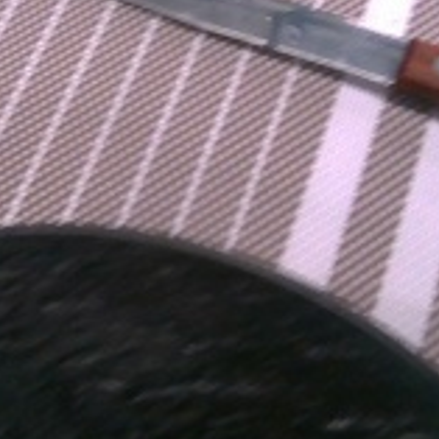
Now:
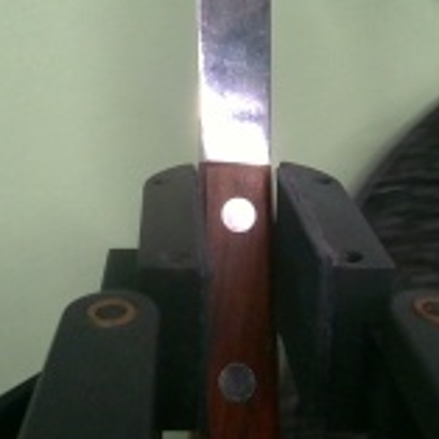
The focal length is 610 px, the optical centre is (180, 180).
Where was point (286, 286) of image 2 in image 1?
on the gripper
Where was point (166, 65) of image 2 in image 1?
out of view
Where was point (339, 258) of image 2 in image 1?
on the gripper
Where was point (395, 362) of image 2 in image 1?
on the gripper
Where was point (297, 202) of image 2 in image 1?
on the gripper
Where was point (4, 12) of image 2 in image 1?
out of view
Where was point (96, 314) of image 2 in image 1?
on the gripper
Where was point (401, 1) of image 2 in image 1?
out of view
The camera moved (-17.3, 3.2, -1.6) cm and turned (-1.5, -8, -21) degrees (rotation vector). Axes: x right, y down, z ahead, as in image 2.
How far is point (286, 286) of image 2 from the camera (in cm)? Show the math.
Match in image 1: it moves with the camera, so can't triangulate
Estimated depth ~ 8.7 cm
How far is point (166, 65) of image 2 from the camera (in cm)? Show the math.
Match in image 1: out of view, so can't triangulate
Estimated depth ~ 17.3 cm
